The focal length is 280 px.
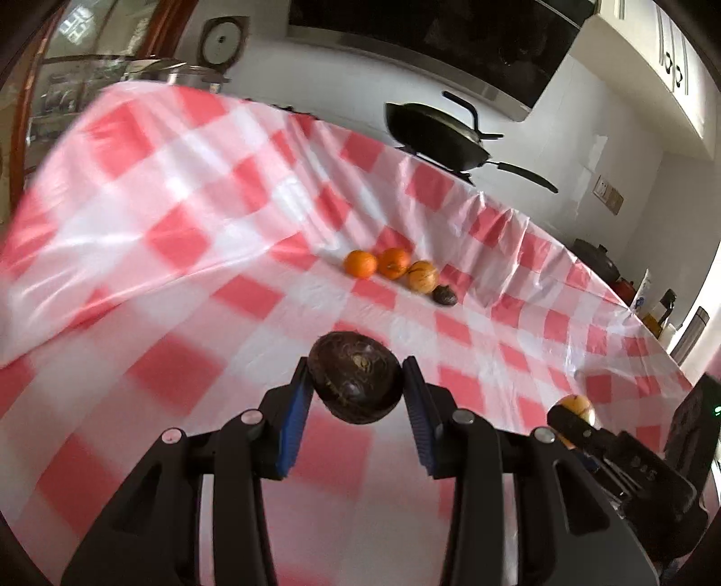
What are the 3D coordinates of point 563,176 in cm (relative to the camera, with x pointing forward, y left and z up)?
(77.4, -77.8, 46.2)

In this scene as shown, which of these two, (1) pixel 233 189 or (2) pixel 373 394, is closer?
(2) pixel 373 394

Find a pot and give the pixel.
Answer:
(600, 266)

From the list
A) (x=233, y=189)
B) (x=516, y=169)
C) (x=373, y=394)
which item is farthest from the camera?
(x=516, y=169)

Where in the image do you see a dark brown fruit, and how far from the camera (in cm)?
(355, 377), 10.9 cm

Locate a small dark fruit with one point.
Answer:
[445,295]

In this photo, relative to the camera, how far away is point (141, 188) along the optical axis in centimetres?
16.4

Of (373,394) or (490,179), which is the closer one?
(373,394)

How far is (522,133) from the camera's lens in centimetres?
74.6

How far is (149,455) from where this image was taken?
0.06 metres

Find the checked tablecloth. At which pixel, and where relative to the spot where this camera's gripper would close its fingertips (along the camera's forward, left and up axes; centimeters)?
(180, 216), offset (8.0, 16.4, 10.9)

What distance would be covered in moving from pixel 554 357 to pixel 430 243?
1.005ft

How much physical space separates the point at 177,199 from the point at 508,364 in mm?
431

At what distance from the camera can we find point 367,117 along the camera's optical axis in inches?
32.92

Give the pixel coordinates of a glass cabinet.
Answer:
[54, 90]

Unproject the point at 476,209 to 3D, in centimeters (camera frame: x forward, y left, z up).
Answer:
(37.0, -17.1, 12.9)

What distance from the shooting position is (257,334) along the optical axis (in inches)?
8.54

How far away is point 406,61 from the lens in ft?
2.18

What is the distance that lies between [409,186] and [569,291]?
0.34m

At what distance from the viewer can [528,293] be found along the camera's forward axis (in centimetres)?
41.5

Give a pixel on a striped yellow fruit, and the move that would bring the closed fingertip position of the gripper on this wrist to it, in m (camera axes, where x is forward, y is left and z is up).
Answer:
(422, 276), offset (0.246, -0.087, 0.063)

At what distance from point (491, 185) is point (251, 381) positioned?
0.99m

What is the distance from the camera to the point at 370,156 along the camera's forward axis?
371 millimetres
